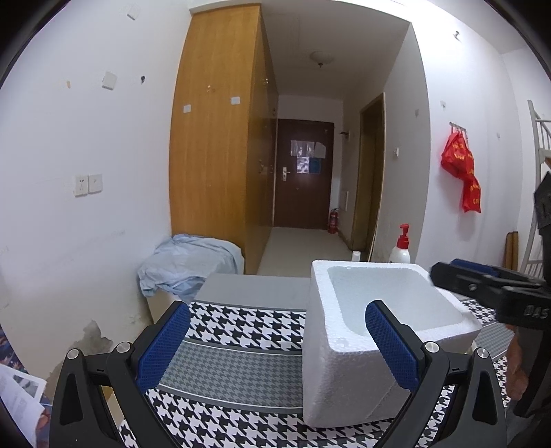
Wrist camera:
Query: Depth reading at pixel x=186, y=283?
Result: 104.0 cm
Query: distance camera the blue cloth at x=186, y=262
Result: 117.0 cm
Query: Q: distance between the wooden wardrobe at x=217, y=138 and the blue cloth at x=186, y=262?
Result: 83.0 cm
Query: In terms of distance from the camera, by what margin does pixel x=248, y=158 exceed pixel x=392, y=340?
Result: 126.6 cm
Query: What's the depth to the wooden wardrobe at x=217, y=138?
Result: 126.8 cm
Query: please estimate depth for pixel x=113, y=305
Result: 83.1 cm
Query: Is pixel x=312, y=75 or pixel x=330, y=329 the nearer one?
Result: Pixel x=330, y=329
